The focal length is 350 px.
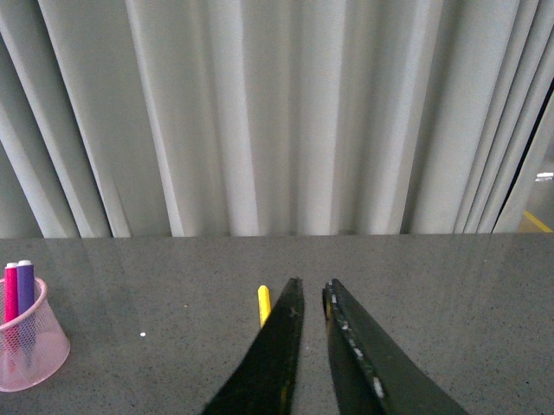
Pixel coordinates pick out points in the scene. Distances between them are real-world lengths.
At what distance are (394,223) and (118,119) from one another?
1.734 ft

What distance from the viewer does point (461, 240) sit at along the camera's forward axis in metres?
0.63

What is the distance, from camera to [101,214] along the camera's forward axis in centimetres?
66.0

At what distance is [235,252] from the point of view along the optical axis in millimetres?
621

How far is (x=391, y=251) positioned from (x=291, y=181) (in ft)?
0.74

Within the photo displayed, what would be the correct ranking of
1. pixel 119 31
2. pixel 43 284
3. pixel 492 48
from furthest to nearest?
pixel 119 31 > pixel 492 48 > pixel 43 284

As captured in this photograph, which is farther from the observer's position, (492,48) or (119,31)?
(119,31)

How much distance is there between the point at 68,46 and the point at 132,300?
1.232 ft

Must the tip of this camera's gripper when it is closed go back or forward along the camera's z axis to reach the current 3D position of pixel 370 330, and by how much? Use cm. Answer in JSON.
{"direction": "back", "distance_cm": 2.5}

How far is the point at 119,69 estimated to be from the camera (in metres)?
0.55

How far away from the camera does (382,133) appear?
58.1cm

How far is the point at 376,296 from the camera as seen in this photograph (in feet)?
1.68

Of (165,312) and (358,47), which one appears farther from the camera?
(358,47)

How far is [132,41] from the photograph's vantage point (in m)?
0.53

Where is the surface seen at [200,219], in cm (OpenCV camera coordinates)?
(-15.4, 1.5, 69.0)

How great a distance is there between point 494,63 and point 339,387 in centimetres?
55.2

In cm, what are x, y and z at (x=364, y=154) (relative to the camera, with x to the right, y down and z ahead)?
(16.1, -10.6, 63.6)

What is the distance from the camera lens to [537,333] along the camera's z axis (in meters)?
0.44

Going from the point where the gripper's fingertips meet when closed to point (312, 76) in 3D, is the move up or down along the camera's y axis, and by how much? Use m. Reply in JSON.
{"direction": "up", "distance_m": 0.234}

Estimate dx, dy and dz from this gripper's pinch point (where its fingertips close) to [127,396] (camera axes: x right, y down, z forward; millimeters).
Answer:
(-174, 182, 277)

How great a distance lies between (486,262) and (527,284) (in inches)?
2.58

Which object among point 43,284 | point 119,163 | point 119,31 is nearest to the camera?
point 43,284

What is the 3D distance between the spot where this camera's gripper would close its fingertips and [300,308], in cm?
1.4

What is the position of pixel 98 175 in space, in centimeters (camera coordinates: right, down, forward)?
(-30.7, -6.3, 58.6)

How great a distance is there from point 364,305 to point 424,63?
0.36 m

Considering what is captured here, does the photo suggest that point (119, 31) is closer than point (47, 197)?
Yes

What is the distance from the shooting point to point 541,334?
44.3 cm
